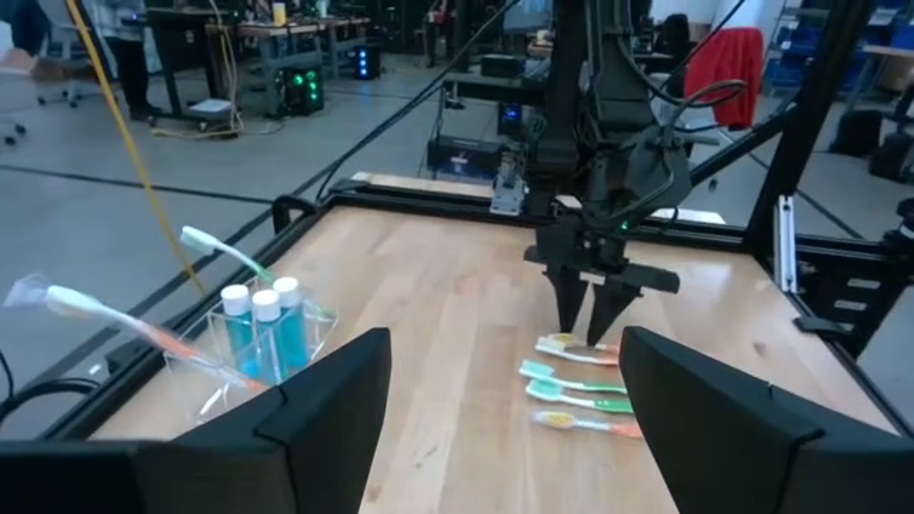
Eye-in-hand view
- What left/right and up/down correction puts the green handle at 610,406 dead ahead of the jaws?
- 132 mm right and 226 mm down
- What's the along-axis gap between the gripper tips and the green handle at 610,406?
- 272 mm
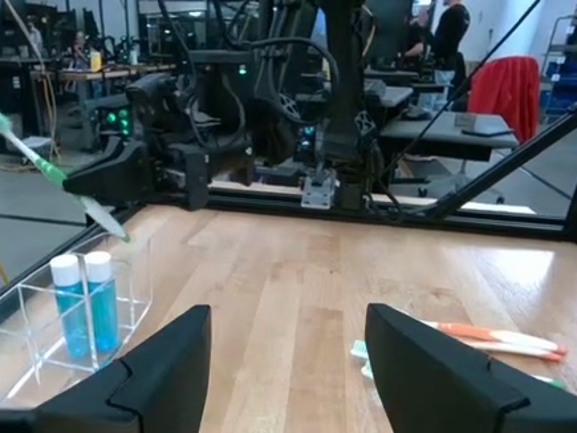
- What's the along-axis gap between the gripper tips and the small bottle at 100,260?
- 240 mm
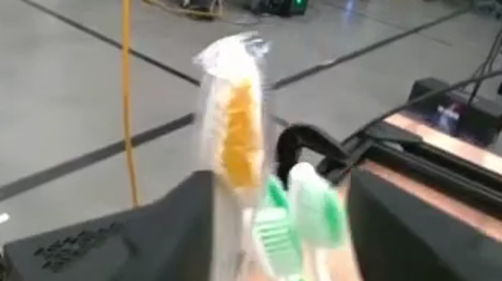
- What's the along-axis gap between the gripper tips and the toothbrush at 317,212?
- 38 mm
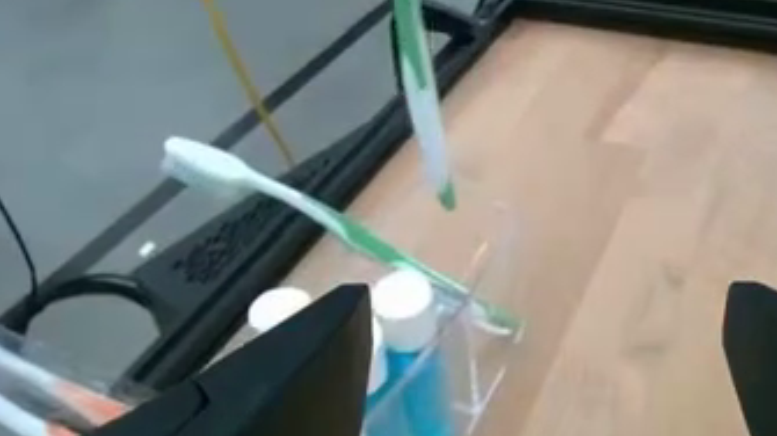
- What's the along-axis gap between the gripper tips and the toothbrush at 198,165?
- 163 mm
